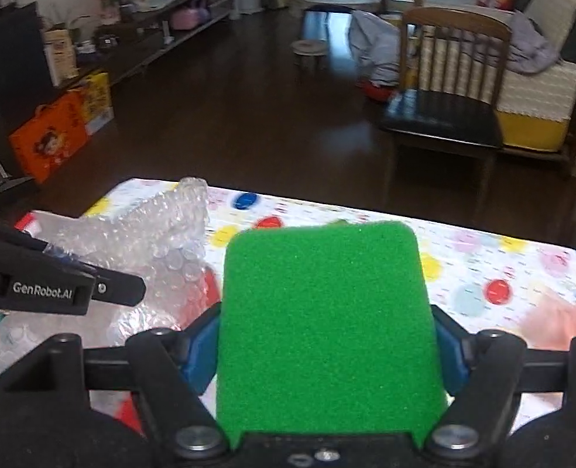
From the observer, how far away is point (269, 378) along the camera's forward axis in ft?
0.37

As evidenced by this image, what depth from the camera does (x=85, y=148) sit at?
7.581 feet

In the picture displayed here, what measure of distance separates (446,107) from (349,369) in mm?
1591

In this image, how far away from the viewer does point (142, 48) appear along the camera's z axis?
9.472 ft

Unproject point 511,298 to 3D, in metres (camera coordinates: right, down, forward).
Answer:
(0.260, 0.079, 0.460)

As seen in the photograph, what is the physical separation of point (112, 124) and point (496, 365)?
2.78 metres

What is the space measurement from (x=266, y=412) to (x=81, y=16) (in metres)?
3.21

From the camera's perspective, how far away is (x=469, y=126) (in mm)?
1402

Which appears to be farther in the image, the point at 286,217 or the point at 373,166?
the point at 373,166

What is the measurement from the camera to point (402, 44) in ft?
5.12

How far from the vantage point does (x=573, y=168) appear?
1.74 m

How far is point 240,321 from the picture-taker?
126mm

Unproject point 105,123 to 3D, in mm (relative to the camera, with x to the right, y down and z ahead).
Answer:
(-1152, -671, 2508)

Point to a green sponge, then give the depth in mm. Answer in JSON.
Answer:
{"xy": [329, 327], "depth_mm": 122}

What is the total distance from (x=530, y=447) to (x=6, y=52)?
2435 millimetres

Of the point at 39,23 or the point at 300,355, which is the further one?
the point at 39,23

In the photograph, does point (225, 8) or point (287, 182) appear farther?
point (225, 8)

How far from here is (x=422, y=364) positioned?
112mm
